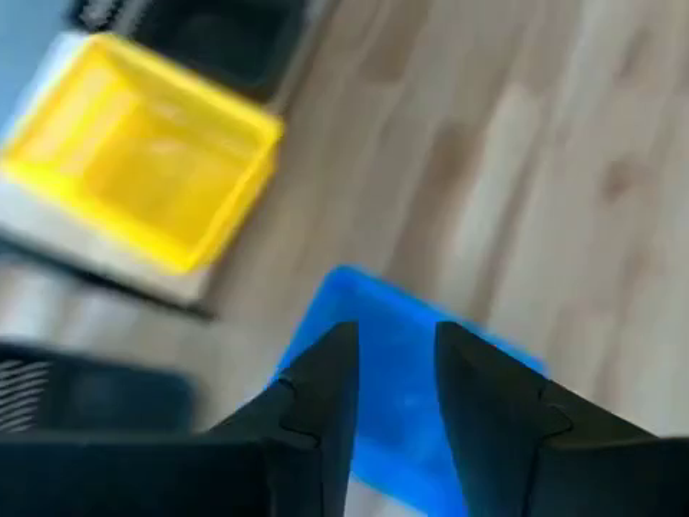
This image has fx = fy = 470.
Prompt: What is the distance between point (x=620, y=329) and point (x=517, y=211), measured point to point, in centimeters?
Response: 12.2 centimetres

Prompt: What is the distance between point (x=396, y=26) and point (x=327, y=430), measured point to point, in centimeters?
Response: 43.6 centimetres

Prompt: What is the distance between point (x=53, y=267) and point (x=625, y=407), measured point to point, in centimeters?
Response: 46.6 centimetres

